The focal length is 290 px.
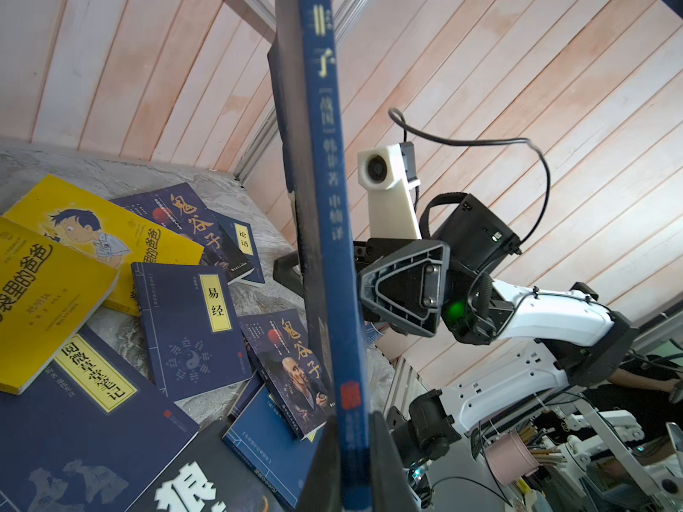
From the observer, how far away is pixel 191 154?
0.719 meters

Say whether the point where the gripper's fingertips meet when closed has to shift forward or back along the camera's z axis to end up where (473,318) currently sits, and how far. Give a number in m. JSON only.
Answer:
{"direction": "forward", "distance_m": 0.200}

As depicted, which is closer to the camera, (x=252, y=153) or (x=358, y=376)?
(x=358, y=376)

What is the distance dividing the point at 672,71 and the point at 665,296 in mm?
439

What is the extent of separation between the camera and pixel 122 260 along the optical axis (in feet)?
1.335

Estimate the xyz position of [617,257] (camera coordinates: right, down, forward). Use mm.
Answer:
(631, 3, 627)

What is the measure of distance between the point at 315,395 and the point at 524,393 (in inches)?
13.48

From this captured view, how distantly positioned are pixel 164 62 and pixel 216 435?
0.588 m

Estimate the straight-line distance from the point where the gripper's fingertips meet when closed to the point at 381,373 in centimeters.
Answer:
65.3

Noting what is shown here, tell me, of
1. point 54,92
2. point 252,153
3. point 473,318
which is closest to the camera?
point 473,318

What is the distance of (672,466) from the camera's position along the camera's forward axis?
52.7 cm

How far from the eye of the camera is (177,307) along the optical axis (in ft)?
1.355

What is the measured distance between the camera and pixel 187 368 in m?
0.379

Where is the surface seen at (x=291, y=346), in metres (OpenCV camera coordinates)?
(-0.089, 0.155, 0.523)

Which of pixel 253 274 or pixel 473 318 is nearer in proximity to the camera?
pixel 473 318

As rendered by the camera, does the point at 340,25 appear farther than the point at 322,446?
Yes

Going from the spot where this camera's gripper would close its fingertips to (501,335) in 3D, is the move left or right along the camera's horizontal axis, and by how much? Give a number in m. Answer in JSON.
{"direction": "right", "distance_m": 0.183}

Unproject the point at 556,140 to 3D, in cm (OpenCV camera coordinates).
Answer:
(49.2, -24.8, 63.9)

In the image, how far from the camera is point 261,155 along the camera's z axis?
2.825 ft

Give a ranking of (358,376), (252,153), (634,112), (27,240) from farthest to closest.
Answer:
(252,153), (634,112), (27,240), (358,376)

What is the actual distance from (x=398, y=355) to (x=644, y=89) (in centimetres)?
79.6

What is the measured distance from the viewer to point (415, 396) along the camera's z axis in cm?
73.0

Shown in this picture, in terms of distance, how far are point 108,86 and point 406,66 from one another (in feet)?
2.032

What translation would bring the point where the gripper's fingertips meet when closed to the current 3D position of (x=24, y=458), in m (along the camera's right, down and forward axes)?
(-0.264, 0.104, 0.149)

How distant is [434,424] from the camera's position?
0.483 metres

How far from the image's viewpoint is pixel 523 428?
2.242ft

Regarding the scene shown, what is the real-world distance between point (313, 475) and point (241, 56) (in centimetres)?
75.7
